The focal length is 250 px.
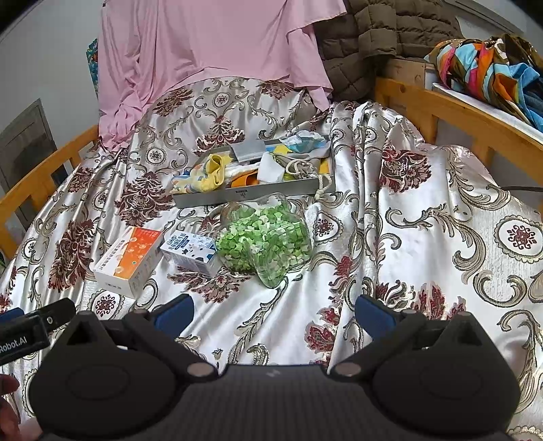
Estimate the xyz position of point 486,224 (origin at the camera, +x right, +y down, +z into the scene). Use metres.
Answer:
(0.276, -0.017, 0.242)

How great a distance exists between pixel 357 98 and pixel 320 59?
192mm

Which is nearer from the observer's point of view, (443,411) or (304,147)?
(443,411)

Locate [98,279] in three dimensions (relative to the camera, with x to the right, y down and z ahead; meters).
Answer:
(-0.281, 0.067, 0.328)

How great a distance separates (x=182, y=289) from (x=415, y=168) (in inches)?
16.24

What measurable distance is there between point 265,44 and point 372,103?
25.50 inches

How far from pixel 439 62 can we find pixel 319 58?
1.441 feet

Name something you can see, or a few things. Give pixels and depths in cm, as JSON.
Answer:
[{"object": "jar", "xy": [268, 237], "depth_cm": 34.6}]

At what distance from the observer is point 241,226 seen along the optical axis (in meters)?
0.38

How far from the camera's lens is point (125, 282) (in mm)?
322

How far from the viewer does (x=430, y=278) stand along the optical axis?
24.9 cm

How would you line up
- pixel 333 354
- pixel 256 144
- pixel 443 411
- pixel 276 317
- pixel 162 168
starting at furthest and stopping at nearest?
pixel 162 168, pixel 256 144, pixel 276 317, pixel 333 354, pixel 443 411

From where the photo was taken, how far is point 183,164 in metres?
0.67

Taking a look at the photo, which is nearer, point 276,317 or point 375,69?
point 276,317

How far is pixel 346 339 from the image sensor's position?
0.25m

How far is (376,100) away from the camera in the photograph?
0.69m

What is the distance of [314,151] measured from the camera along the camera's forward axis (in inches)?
21.01

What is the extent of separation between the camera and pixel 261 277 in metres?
0.34
